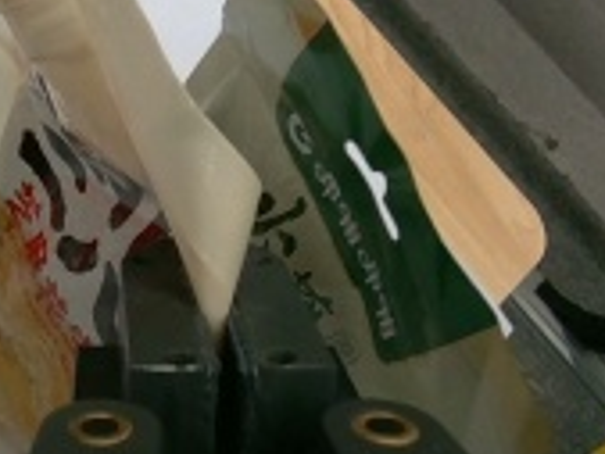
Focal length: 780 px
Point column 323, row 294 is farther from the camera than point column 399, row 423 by 13.8 centimeters.
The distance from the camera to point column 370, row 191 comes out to 18.1 centimeters.
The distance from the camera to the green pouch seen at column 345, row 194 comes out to 19.4 centimeters.
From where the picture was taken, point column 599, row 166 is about 151.1 centimeters away.
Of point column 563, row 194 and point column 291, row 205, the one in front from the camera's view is point column 291, row 205.
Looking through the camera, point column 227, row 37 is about 21.6 centimeters away.
